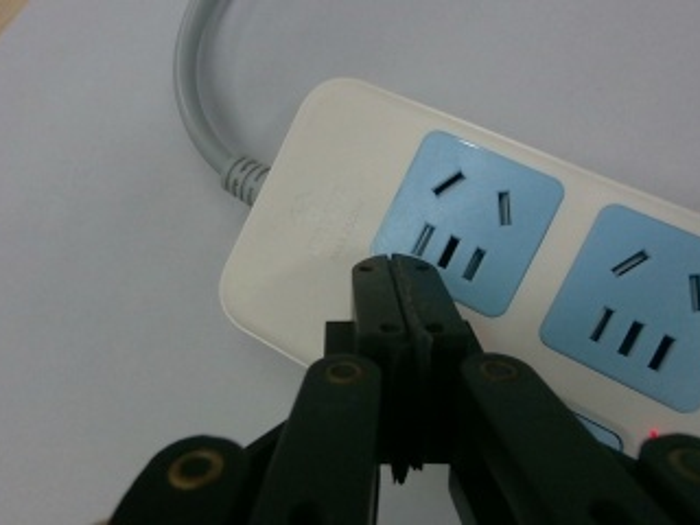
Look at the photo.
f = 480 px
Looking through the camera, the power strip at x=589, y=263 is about 10.1 centimetres away.
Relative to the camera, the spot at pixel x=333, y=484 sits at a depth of 5.1 centimetres.
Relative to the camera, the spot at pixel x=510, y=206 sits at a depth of 10.6 centimetres.
